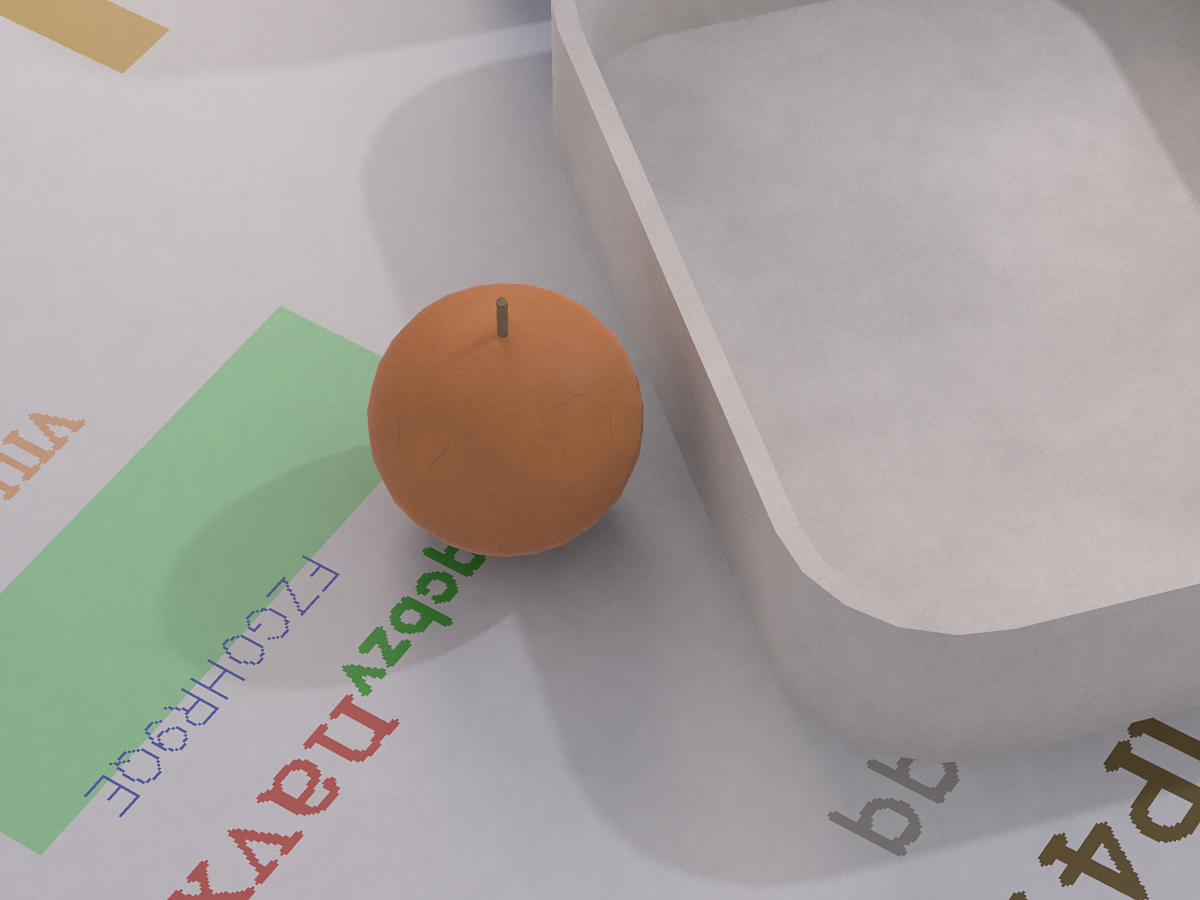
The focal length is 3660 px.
[request] Need depth of the point at (954, 137) from the camera.
[reply] I'd say 91.0 cm.
[request] distance camera the point at (977, 542)
[reply] That's 82.5 cm.
[request] Camera-to-point at (723, 328) range?
[reply] Maybe 86.8 cm.
[request] In this picture, how far from the camera is the point at (737, 111)?
[reply] The point at (737, 111) sits about 91.6 cm away.
[request] Report the depth value at the point at (87, 352).
[reply] Maybe 86.7 cm.
[request] Any idea how far the point at (737, 111) is from the point at (922, 531)?
[reply] They're about 14.1 cm apart.
[request] What's the depth to the point at (922, 531)?
[reply] 82.7 cm, roughly.
